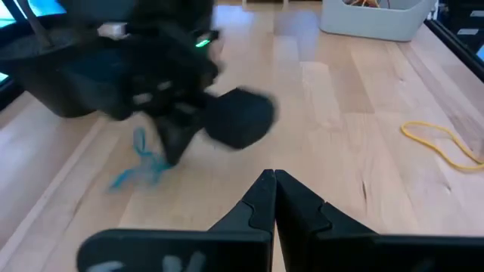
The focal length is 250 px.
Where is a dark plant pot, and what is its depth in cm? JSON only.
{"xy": [34, 64], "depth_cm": 25.5}
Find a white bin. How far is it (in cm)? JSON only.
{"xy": [392, 23], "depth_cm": 44.7}
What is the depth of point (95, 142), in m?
0.301
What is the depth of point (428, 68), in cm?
40.6
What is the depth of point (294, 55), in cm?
43.8
